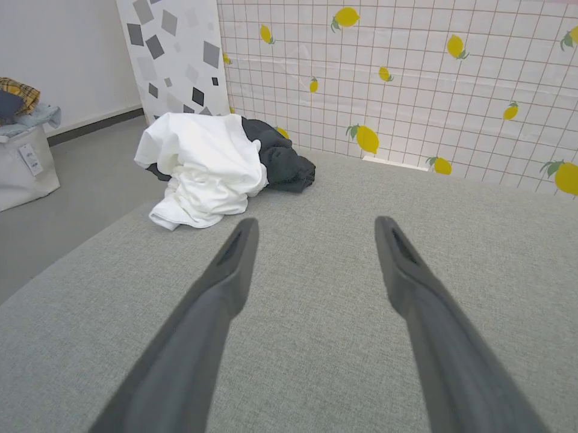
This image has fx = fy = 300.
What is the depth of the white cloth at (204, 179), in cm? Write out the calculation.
Physical span ≈ 12.9 cm
Endpoints: (187, 113), (215, 222)
Apparent span = √((215 - 187)² + (222 - 113)²) = 113 px
Distance = focal length · physical span / apparent span = 300 · 12.9 / 113 = 34.2 cm
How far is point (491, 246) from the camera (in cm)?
30.9
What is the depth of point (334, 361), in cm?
21.9
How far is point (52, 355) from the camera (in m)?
0.223
